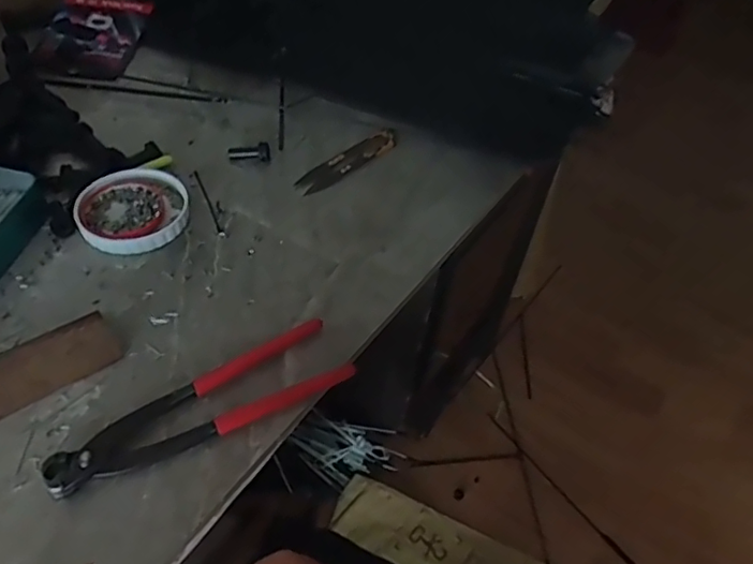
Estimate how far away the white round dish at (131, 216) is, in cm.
52.9
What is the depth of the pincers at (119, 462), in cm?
40.1
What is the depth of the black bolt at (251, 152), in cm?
57.8
